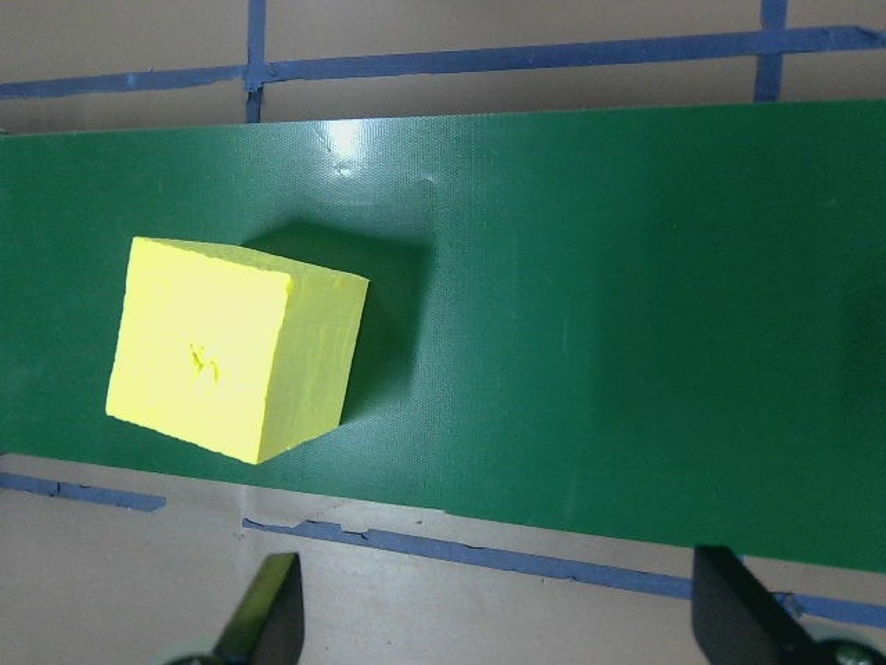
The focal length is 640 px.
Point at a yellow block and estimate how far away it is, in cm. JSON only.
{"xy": [229, 348], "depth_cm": 19.2}
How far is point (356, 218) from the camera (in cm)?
24.9
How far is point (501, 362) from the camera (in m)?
0.239
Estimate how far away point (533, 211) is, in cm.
23.0
